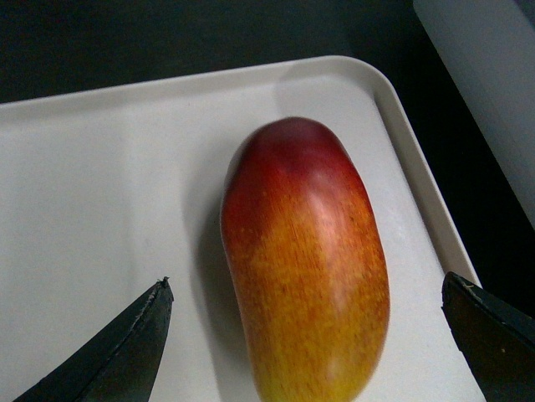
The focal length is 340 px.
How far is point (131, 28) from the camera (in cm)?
23.3
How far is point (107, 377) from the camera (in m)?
0.067
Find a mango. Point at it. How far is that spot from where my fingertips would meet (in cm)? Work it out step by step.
Where the fingertips would meet: pixel (305, 284), depth ~ 10.0 cm
Mango: pixel (304, 250), depth ~ 10.9 cm
Forward = object depth - fingertip depth = 10.9 - 10.0 = 0.9 cm
Right of the fingertips ~ 0.0 cm
Down from the fingertips ~ -0.9 cm
Straight-line distance = sqrt(forward**2 + right**2 + down**2) = sqrt(0.9**2 + 0.0**2 + (-0.9)**2) = 1.3 cm
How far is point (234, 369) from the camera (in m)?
0.150
